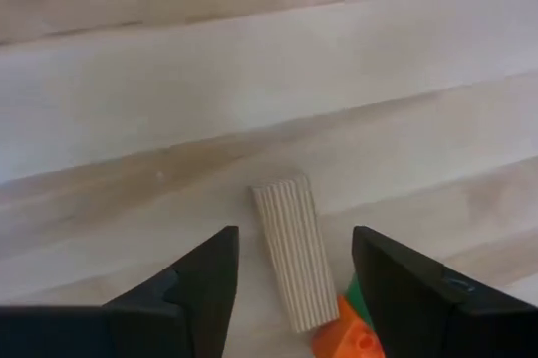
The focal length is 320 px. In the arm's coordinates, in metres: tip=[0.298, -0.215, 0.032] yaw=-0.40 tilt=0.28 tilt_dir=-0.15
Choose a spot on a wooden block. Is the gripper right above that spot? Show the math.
Wooden block: at (293, 251)
Spot straight below the gripper: (274, 209)
Offset right in the image ≈ 0.008 m
Offset up in the image ≈ -0.019 m
Image right, in the arm's axes = (cos(yaw), sin(yaw)) = (cos(-0.40), sin(-0.40)) = (0.921, -0.389)
Image up, in the arm's axes = (-sin(yaw), cos(yaw)) = (0.389, 0.921)
Move = offset right × image right + offset up × image up = 0.008 × (0.921, -0.389) + (-0.019) × (0.389, 0.921) = (0.000, -0.021) m
New position = tip + move = (0.298, -0.215) + (0.000, -0.021) = (0.298, -0.236) m
Length of the move = √(0.000² + (-0.021)²) = 0.021 m
Lined up (within 0.02 m)? 0.021 ≥ 0.02, so no
